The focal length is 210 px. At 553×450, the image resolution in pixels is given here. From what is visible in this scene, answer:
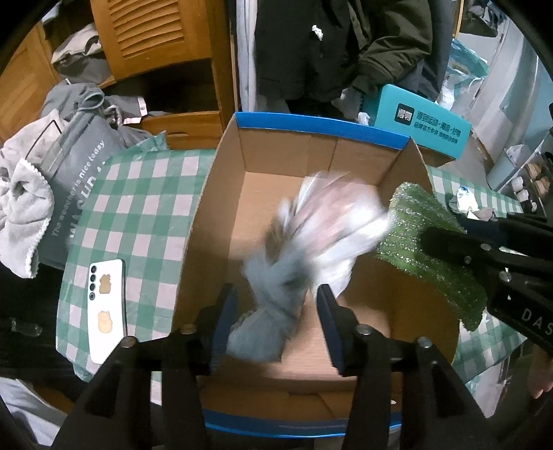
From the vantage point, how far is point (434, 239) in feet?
0.34

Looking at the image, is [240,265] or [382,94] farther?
[382,94]

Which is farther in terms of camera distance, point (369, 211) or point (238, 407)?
point (238, 407)

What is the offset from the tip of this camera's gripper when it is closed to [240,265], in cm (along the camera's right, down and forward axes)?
(-4.3, 0.5, 12.7)

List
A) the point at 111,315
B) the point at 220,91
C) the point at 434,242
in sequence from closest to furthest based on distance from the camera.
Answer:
the point at 434,242 < the point at 111,315 < the point at 220,91

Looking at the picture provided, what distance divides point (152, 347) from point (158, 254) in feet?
0.77

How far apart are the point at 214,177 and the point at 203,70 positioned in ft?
2.55

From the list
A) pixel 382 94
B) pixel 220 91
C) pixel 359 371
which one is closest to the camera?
pixel 359 371

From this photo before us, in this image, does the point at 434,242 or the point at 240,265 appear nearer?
the point at 434,242

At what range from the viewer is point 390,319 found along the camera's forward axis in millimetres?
225

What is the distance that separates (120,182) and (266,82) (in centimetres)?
39.3

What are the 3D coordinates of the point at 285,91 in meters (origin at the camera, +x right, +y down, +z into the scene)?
(0.025, -0.335, 0.424)

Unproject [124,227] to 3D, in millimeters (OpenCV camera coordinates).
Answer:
(-245, -9, 283)

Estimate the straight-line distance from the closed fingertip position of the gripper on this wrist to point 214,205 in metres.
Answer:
0.11

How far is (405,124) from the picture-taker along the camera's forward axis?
407mm

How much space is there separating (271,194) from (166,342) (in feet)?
0.83

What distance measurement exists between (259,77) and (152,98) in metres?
0.54

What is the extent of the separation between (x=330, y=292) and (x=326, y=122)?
19.5cm

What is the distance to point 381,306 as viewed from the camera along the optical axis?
0.23 meters

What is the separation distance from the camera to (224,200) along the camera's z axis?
231 millimetres

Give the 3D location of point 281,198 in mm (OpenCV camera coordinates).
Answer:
(9, -50, 298)

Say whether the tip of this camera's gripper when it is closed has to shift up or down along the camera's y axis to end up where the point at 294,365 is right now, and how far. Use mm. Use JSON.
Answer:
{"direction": "down", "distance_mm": 115}

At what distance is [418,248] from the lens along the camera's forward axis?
112 mm

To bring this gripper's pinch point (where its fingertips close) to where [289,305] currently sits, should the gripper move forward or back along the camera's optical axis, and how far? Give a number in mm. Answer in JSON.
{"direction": "back", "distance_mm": 31}

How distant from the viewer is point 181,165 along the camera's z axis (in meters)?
0.32

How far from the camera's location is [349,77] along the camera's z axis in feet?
1.39

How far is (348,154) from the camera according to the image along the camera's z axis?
0.836 feet
